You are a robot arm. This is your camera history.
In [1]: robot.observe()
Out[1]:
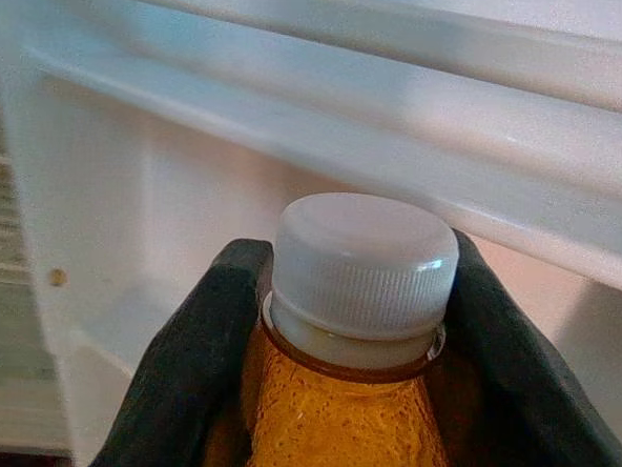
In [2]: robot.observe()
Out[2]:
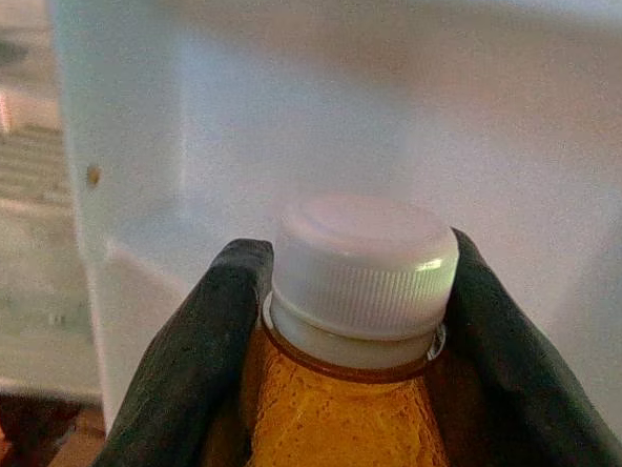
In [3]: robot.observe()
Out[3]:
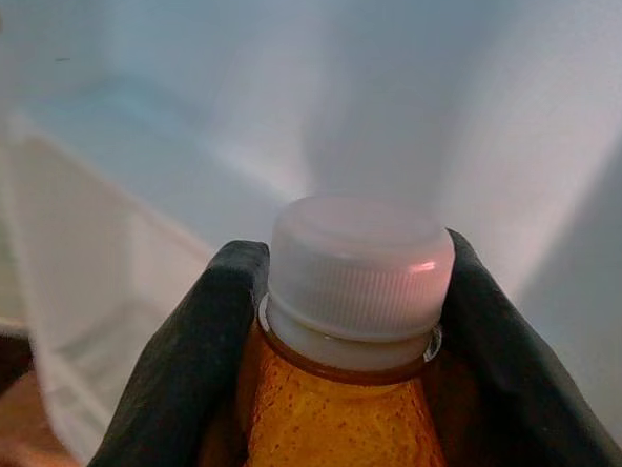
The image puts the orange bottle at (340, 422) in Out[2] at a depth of 2.6 in.
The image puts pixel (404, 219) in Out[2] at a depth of 2.8 in.
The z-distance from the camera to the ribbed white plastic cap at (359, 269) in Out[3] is 2.4 in.
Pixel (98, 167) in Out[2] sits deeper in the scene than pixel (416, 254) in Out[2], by 8.2 in.
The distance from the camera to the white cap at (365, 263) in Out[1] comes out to 2.4 in.
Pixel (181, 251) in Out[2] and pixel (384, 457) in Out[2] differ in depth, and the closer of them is pixel (384, 457) in Out[2].
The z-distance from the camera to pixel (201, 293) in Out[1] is 2.7 in.
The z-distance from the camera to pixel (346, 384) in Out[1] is 2.5 in.
